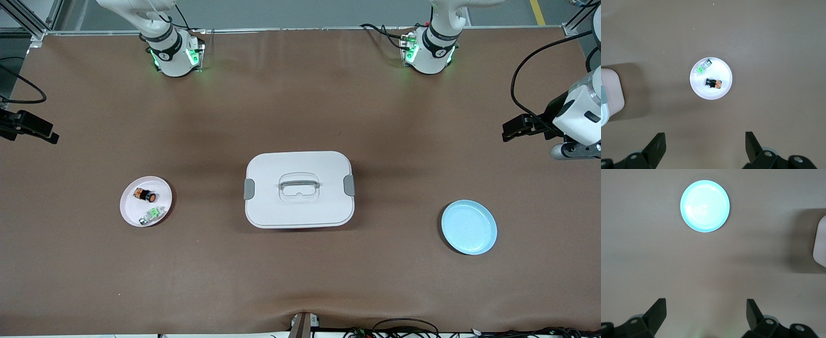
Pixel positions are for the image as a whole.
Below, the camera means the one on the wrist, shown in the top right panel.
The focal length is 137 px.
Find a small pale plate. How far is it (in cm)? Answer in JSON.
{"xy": [721, 69], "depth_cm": 60.0}
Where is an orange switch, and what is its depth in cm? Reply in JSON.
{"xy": [714, 83], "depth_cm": 58.4}
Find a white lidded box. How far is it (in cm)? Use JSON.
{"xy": [609, 93], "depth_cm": 51.9}
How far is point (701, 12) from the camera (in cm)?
56.9
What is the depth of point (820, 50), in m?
0.587
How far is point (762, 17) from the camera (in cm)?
57.0
